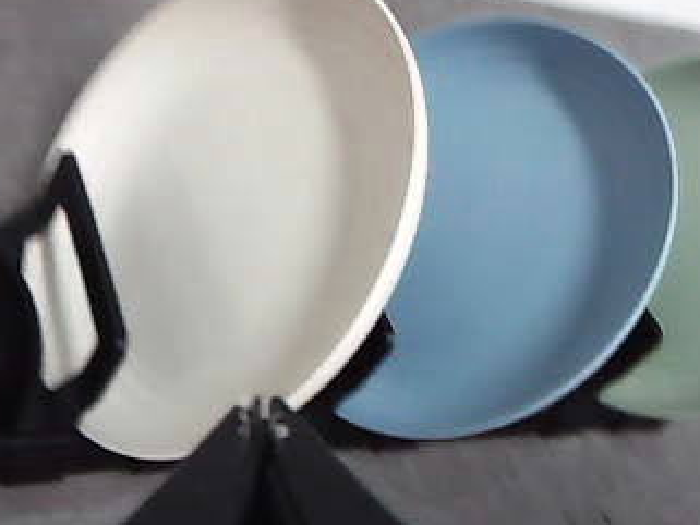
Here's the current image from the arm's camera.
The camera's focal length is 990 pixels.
**Is the blue plate near (x=537, y=258) sitting left or right of the fingertips?**
Hmm, right.

**What's the camera's distance to the blue plate near (x=537, y=258)? (Unit: millimetres)**
About 431 mm from the camera.

